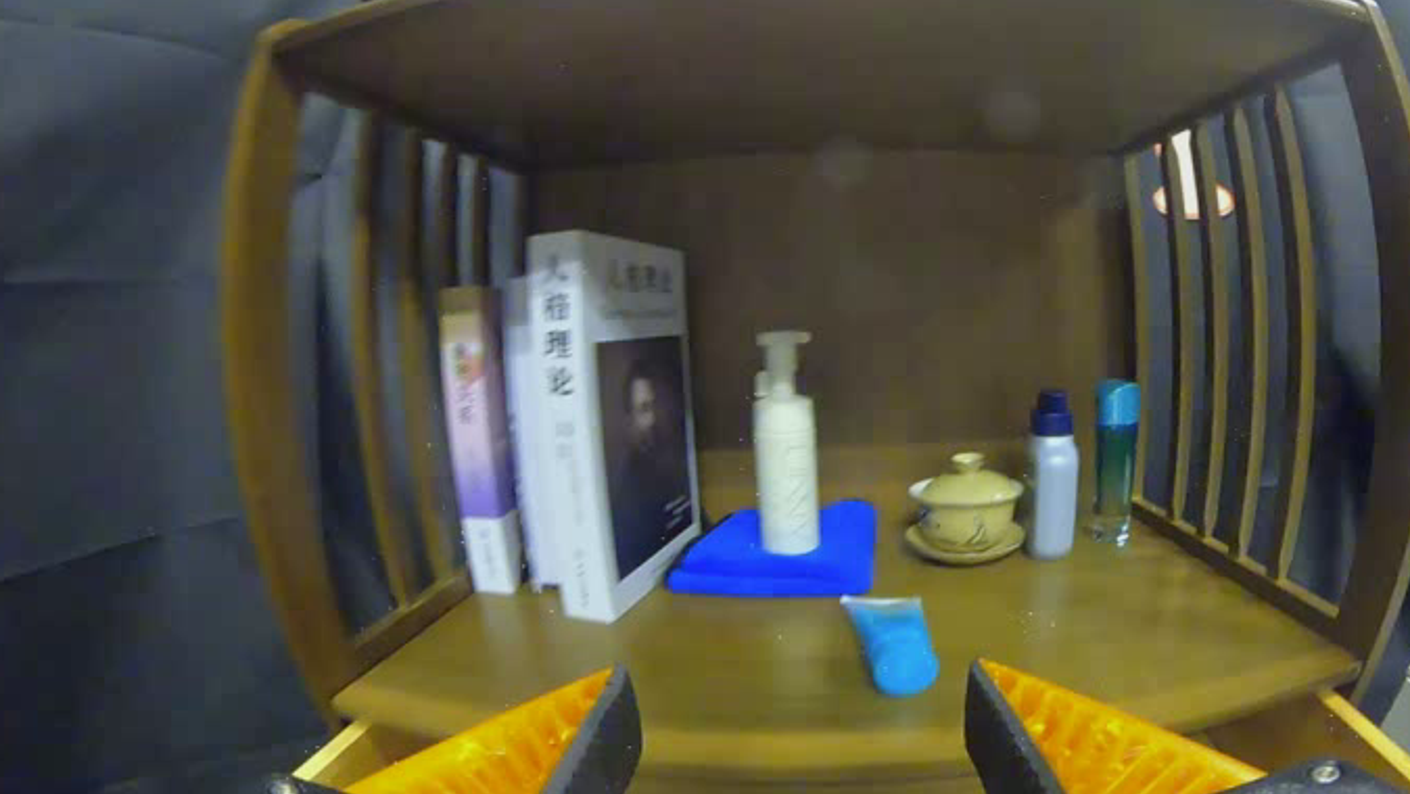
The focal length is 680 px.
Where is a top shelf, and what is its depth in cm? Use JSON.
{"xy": [815, 26], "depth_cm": 28.7}
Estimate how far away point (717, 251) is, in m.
0.564
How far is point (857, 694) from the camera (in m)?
0.298
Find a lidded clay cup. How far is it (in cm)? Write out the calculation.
Position in the image: (966, 508)
Endpoints: (913, 509), (1016, 509)
Size in pixels = 1016 - 913 = 103 px
Real size ≈ 7.2 cm
Depth = focal length · real size / size in pixels = 680 · 7.2 / 103 = 47.5 cm
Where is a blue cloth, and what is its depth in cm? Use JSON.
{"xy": [780, 575], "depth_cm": 43.0}
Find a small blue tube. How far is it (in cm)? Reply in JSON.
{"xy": [893, 644], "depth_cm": 30.5}
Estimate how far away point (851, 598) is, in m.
0.402
